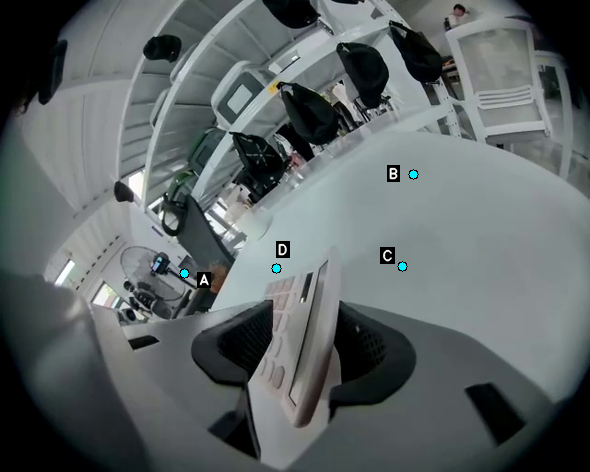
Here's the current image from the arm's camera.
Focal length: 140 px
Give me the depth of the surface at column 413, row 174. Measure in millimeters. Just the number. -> 159
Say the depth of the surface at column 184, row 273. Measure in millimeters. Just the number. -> 3132
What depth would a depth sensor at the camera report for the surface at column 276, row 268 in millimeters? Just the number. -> 242
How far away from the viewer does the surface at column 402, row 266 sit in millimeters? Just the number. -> 102
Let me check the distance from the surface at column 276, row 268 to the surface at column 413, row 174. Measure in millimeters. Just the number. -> 265
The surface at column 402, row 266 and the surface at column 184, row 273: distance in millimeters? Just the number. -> 4572
